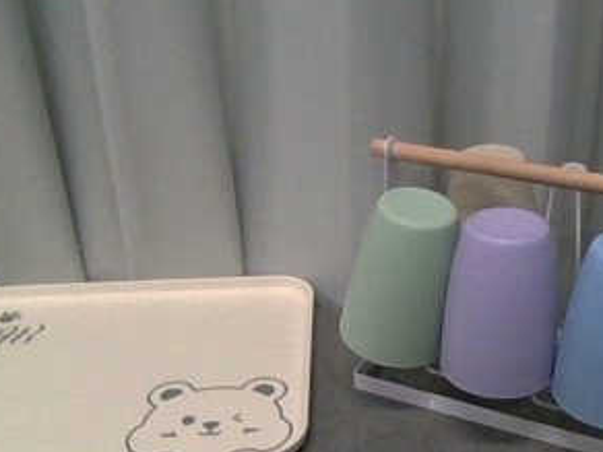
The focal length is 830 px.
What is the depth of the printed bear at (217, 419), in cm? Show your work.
Actual size: about 10.7 cm
Edges: (138, 423), (284, 416)
Size in pixels = sqrt((284 - 138)^2 + (423 - 416)^2) = 146 px
Distance from the camera = focal length * actual size / size in pixels = 830 * 10.7 / 146 = 60.8 cm
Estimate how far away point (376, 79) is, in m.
0.651
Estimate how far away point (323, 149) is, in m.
0.687
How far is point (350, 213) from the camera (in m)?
0.716
